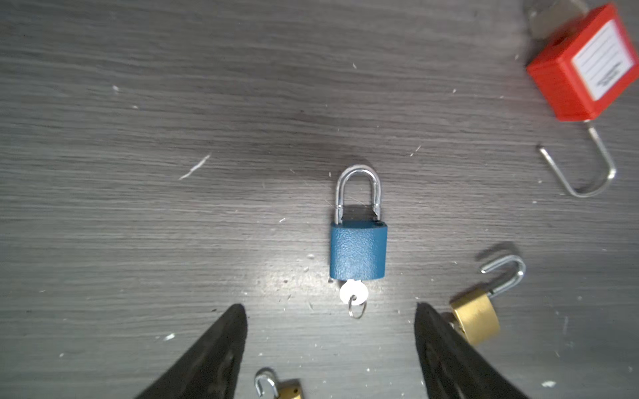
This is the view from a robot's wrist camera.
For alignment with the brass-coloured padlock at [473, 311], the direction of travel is right.
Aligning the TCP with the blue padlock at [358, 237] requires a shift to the right.
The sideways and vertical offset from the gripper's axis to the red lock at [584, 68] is 15.0 centimetres to the right and 8.9 centimetres up.
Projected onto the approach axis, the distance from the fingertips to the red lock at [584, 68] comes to 8.1 centimetres.
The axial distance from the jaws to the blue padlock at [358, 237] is 5.2 centimetres.
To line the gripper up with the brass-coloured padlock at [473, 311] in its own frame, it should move 11.1 centimetres to the right and 6.3 centimetres down.
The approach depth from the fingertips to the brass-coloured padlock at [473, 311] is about 4.9 centimetres.
